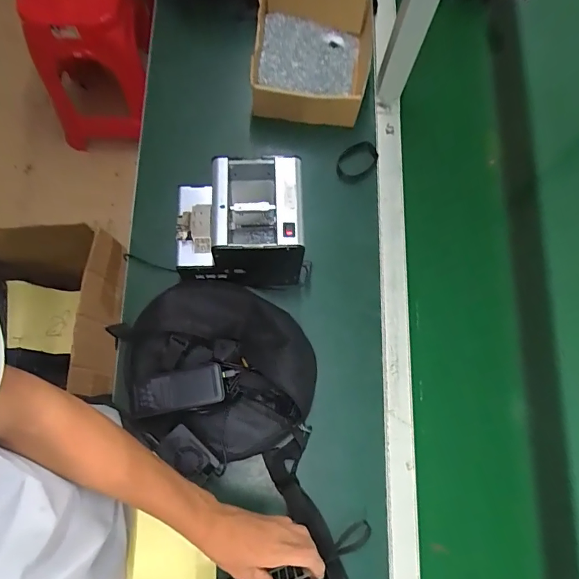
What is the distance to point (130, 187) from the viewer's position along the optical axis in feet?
5.115

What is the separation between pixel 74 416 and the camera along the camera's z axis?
0.381m

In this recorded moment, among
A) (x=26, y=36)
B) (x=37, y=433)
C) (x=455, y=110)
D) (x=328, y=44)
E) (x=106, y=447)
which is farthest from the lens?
(x=26, y=36)

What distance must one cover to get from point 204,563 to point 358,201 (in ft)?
1.895

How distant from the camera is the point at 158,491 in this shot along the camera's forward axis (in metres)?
0.419

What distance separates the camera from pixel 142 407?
1.838 feet

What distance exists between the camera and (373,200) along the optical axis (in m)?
0.710

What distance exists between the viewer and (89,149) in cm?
162.4

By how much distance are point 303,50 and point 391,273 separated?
41.5cm

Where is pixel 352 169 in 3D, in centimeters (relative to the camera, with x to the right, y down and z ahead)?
(10.0, -19.0, 72.8)

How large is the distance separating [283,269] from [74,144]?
4.569ft

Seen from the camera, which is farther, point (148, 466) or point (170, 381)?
point (170, 381)

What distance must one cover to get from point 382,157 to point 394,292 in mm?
225

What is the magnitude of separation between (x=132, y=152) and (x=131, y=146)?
0.086 ft

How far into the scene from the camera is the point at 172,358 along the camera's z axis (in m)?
0.602

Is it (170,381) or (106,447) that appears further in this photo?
(170,381)

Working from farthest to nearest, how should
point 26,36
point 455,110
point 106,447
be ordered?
point 26,36
point 455,110
point 106,447

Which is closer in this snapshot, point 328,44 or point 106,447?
point 106,447

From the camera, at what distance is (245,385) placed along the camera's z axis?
1.993 ft

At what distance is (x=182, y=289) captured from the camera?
0.621 metres

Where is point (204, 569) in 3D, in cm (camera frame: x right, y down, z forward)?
(-11.5, 37.7, 54.7)

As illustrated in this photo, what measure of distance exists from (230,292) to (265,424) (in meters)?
0.197

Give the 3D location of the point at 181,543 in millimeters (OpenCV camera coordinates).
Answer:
(-148, 348, 557)
